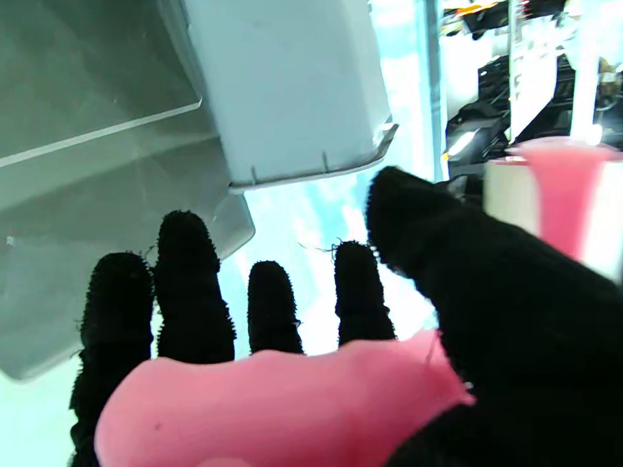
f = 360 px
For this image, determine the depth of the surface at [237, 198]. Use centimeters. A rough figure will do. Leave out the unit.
56
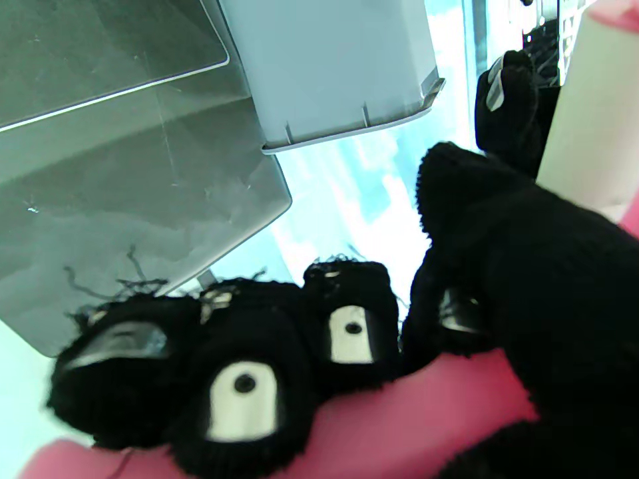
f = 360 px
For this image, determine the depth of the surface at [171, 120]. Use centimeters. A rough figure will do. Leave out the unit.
45
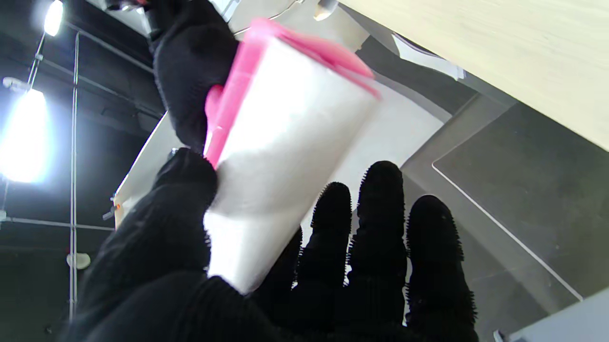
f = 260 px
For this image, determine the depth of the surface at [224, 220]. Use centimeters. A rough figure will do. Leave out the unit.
10
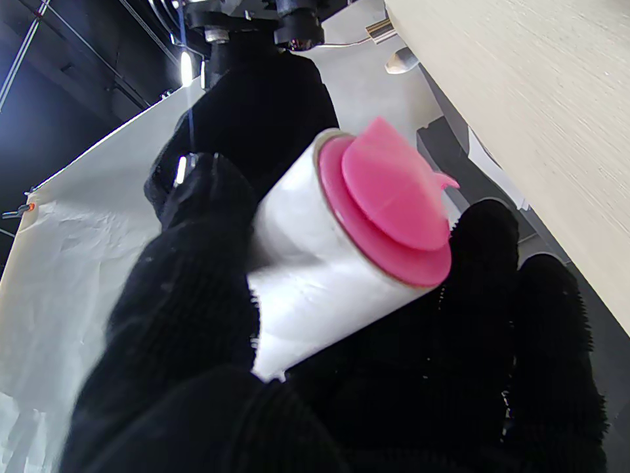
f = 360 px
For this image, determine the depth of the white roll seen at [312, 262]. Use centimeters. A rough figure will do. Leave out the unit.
9
